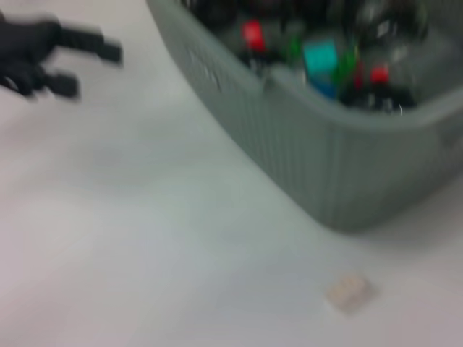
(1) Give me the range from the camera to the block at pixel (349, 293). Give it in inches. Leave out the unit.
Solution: 14.6
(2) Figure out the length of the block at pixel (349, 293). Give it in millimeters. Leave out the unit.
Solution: 37
